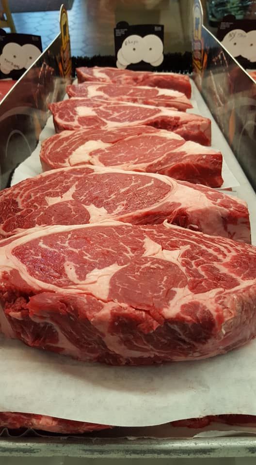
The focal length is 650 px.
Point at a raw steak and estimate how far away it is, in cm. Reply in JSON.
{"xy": [136, 153], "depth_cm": 72.1}
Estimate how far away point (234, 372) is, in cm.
54.8
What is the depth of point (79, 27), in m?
1.01
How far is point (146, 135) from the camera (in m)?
0.75
